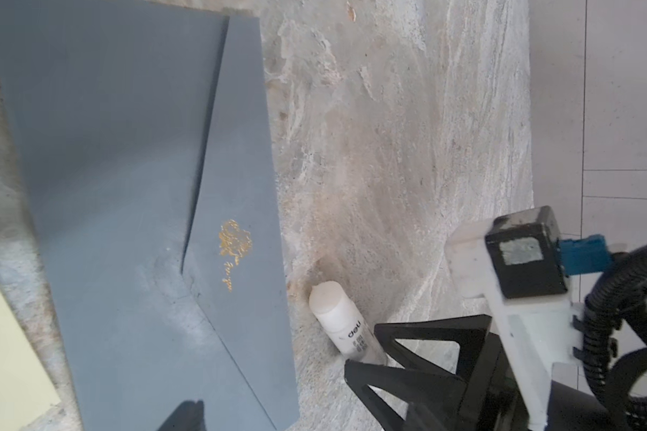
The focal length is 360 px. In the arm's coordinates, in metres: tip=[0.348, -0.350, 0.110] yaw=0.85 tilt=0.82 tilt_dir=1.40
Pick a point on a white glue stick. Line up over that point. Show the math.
White glue stick: pixel (343, 321)
Going straight down, the gripper lands at: (159, 322)
Gap right in the image: about 0.109 m
Gap up in the image: about -0.023 m
Image right, in the arm's axes = (cos(yaw), sin(yaw)) = (cos(0.85), sin(0.85)) = (0.660, 0.751)
Image up, in the arm's axes = (-sin(yaw), cos(yaw)) = (-0.751, 0.660)
Move = gap right * image right + gap up * image up = 0.109 * (0.660, 0.751) + (-0.023) * (-0.751, 0.660) = (0.089, 0.067) m
New position = tip + move = (0.348, -0.350) + (0.089, 0.067) = (0.437, -0.283) m
Distance to move = sqrt(0.089^2 + 0.067^2) = 0.111 m
Already lined up (within 0.02 m)? 0.111 >= 0.02, so no
